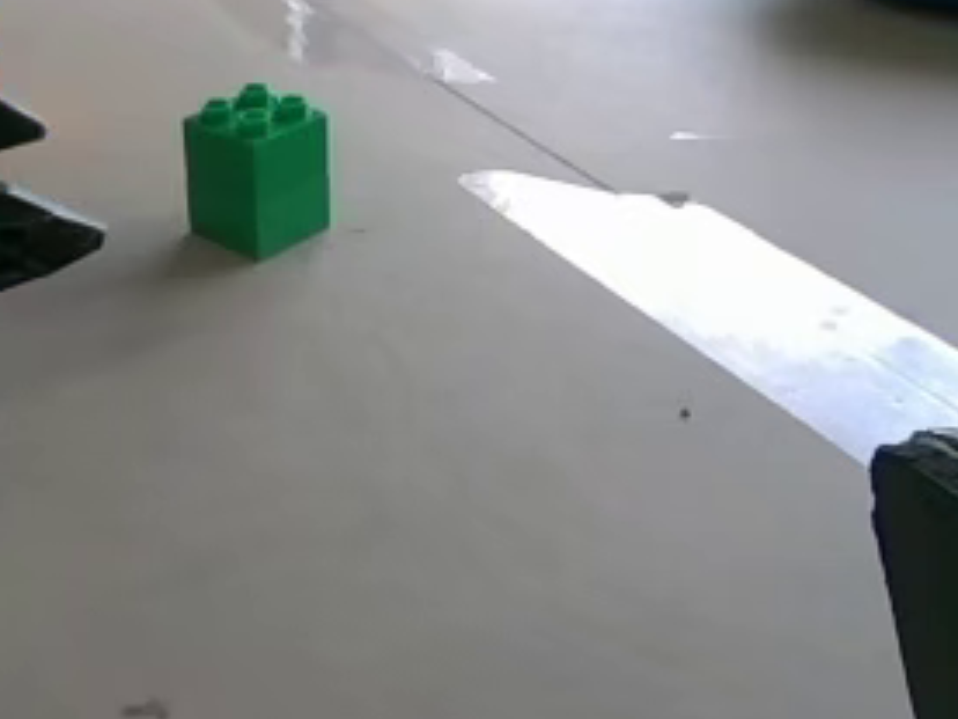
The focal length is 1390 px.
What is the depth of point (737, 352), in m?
0.365
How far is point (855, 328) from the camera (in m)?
0.374
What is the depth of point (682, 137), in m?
0.486
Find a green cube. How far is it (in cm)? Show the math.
Pixel: (258, 151)
Opposite edges: (256, 85), (256, 258)
Apparent size = 258 − 85 = 173 px
Physical size ≈ 5.1 cm
Distance from the camera = focal length × physical size / apparent size = 1390 × 5.1 / 173 = 41.0 cm
